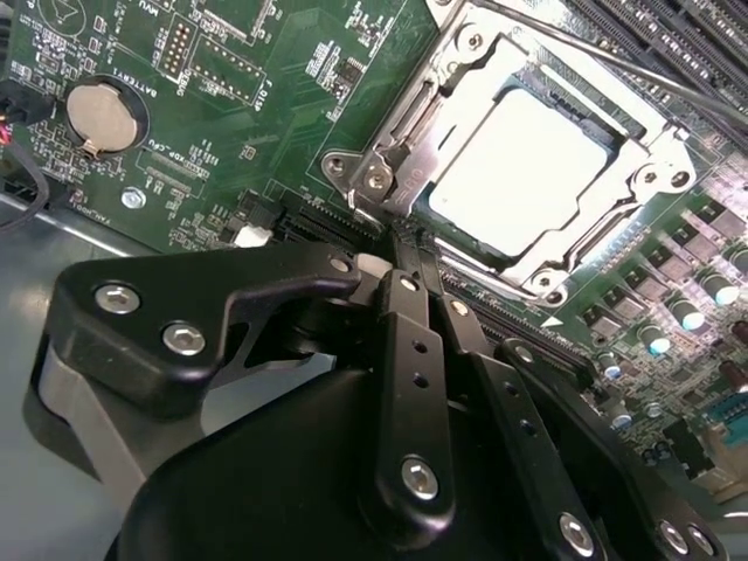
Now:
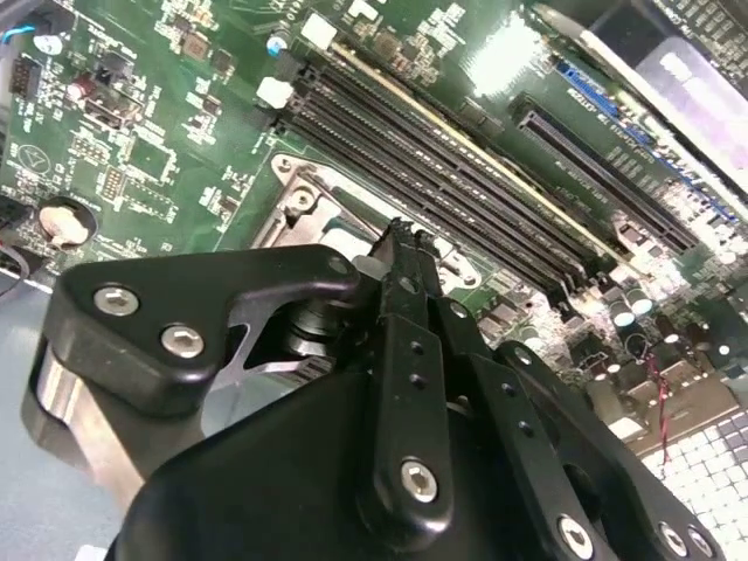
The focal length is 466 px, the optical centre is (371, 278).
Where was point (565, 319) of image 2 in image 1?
out of view
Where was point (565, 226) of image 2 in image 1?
out of view
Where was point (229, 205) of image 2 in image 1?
[350, 71]
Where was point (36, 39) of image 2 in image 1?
out of view
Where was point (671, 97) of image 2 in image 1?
out of view
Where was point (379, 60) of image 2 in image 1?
out of view
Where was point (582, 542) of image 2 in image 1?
on the gripper
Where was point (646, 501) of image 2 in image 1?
on the gripper
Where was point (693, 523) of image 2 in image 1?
on the gripper
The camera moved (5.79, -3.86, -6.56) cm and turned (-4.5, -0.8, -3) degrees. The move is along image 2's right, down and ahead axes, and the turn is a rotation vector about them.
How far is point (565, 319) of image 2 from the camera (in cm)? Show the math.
In image 1: out of view, so can't triangulate
Estimated depth ~ 19.4 cm
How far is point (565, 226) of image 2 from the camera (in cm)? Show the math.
In image 1: out of view, so can't triangulate
Estimated depth ~ 18.6 cm
